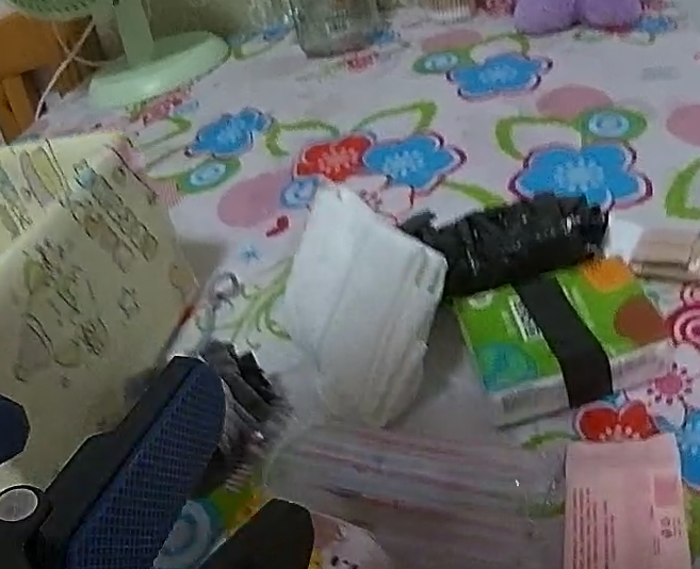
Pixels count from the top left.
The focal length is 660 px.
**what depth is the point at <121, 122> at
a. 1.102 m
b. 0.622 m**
b

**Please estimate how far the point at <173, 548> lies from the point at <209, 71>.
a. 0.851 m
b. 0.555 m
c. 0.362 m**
b

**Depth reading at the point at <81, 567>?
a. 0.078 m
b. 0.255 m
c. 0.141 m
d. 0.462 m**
a

